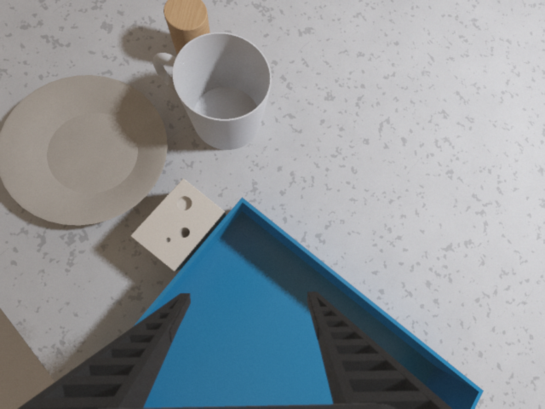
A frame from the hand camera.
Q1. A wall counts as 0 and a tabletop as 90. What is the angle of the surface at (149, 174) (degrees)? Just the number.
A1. 63

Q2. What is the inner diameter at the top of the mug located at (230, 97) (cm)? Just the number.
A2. 9.1

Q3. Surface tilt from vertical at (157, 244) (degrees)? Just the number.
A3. 90

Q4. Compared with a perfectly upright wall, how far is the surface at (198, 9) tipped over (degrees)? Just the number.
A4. 90

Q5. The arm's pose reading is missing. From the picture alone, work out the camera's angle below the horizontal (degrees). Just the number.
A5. 78

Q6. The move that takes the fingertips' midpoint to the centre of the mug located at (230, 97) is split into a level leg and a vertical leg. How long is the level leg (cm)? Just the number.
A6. 19.4

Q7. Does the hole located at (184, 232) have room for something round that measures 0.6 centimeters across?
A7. Yes

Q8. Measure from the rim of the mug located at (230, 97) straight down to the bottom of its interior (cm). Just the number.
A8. 8.2

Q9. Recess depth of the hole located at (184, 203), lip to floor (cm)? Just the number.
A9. 0.7

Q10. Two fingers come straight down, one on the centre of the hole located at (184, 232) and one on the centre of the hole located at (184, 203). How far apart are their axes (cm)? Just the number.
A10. 2.8

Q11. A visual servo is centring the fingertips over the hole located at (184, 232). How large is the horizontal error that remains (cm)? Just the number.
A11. 7.3

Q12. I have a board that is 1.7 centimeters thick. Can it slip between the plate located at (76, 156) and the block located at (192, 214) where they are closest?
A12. Yes

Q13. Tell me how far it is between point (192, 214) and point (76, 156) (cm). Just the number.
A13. 16.8

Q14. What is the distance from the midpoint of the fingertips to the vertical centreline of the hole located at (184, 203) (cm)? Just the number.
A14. 9.4

